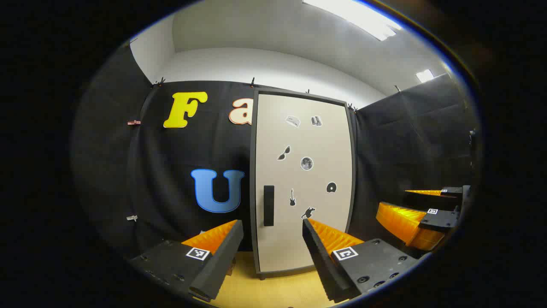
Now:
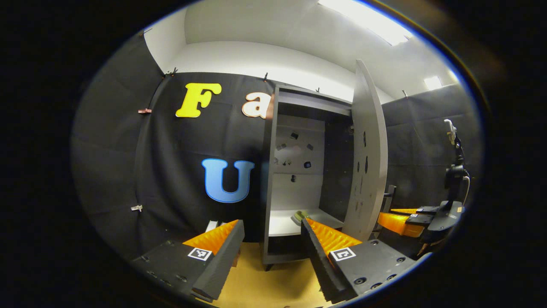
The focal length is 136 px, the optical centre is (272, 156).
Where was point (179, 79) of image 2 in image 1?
[166, 89]
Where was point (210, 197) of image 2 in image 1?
[201, 207]
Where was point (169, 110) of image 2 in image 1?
[157, 121]
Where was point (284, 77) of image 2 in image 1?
[272, 81]
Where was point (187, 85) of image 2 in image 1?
[174, 95]
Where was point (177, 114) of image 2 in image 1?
[165, 124]
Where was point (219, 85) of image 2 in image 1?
[205, 93]
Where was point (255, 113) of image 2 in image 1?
[242, 120]
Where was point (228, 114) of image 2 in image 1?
[215, 123]
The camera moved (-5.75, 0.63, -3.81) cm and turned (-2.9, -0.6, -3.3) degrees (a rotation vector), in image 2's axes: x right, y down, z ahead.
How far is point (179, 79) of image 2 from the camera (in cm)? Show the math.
In image 1: (166, 89)
Lens distortion: too large to triangulate
Estimated depth ≈ 70.8 cm
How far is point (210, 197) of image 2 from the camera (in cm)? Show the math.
In image 1: (201, 207)
Lens distortion: too large to triangulate
Estimated depth ≈ 79.0 cm
